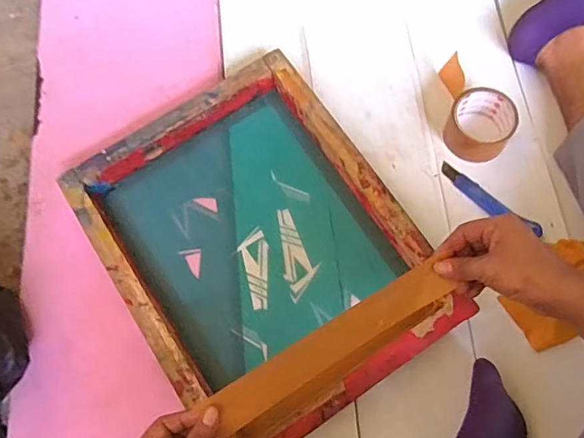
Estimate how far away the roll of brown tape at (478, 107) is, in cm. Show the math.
Edge pixels: (438, 70), (513, 135)
True span ≈ 14.1 cm
Span in pixels = √((513 - 438)² + (135 - 70)²) = 99 px
Focal length ≈ 510 px
Distance = focal length · true span / span in pixels = 510 · 14.1 / 99 = 72.6 cm
